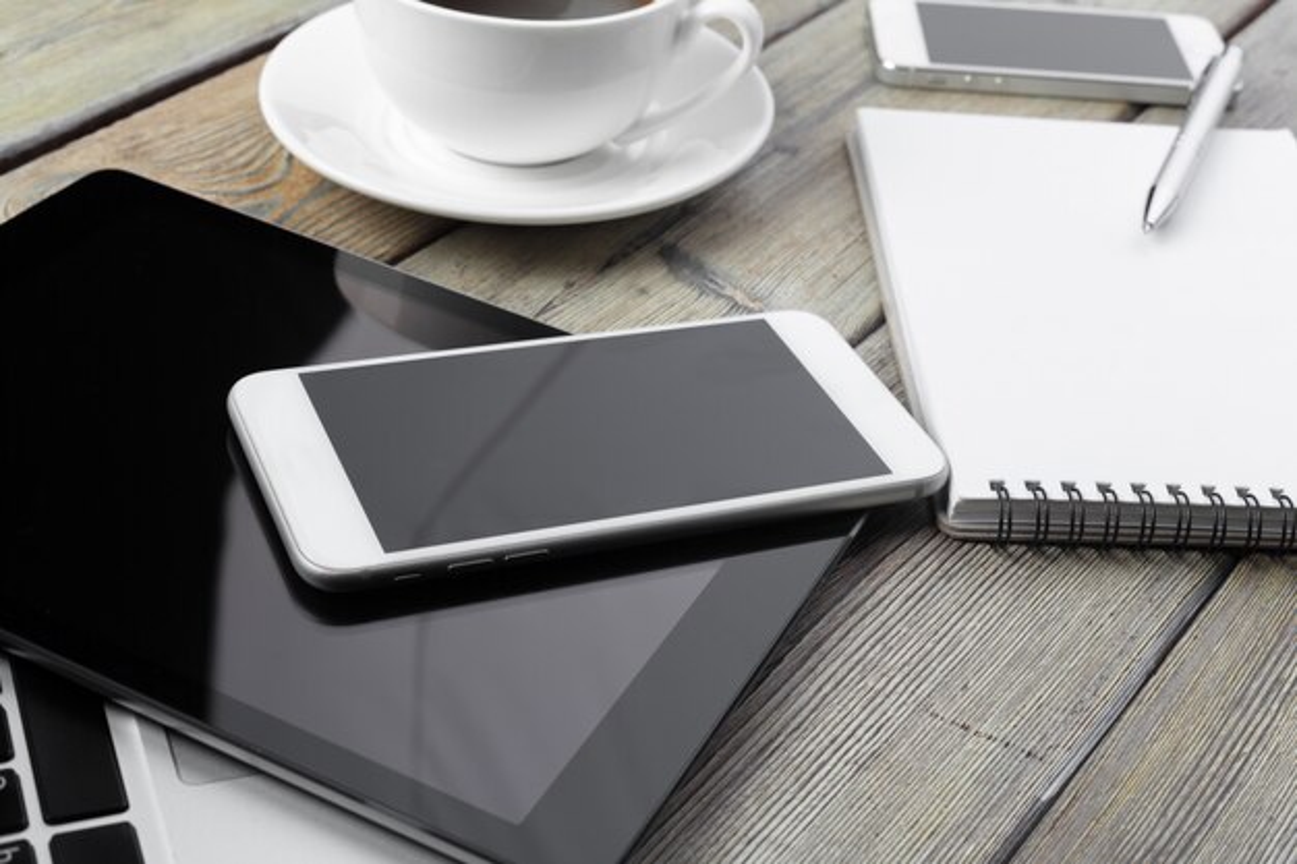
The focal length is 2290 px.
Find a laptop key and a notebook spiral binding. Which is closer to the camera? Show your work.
Laptop key: at (69, 746), depth ≈ 42.8 cm
Notebook spiral binding: at (1142, 514), depth ≈ 51.4 cm
Depths: 42.8 < 51.4
Closer: laptop key
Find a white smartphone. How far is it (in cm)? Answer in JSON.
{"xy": [570, 444], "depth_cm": 49.1}
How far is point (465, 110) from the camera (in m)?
0.574
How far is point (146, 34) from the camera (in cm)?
66.5
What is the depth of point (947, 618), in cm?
49.8
